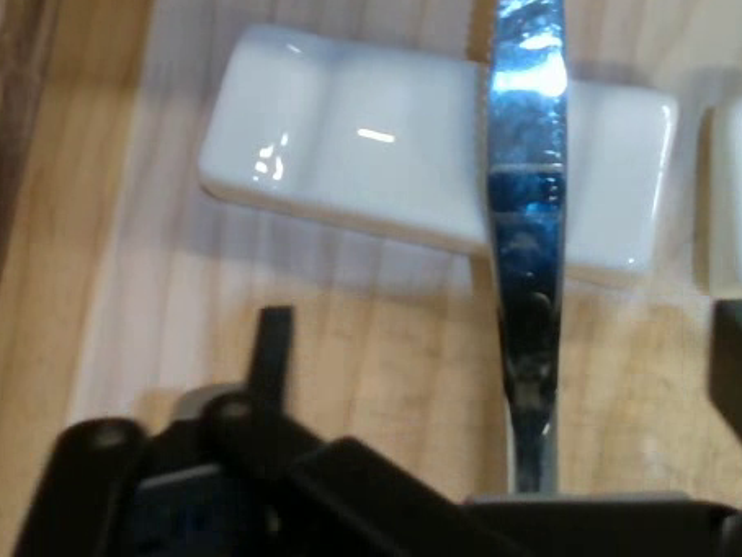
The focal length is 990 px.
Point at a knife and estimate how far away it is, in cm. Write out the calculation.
Location: (530, 74)
Endpoints: (487, 164), (564, 166)
Span in pixels = √((564 - 487)² + (166 - 164)²) = 77 px
True span ≈ 1.6 cm
Distance from the camera = focal length · true span / span in pixels = 990 · 1.6 / 77 = 20.6 cm
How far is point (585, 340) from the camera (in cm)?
22.9
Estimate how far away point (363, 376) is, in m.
0.24
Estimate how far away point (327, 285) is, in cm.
24.3
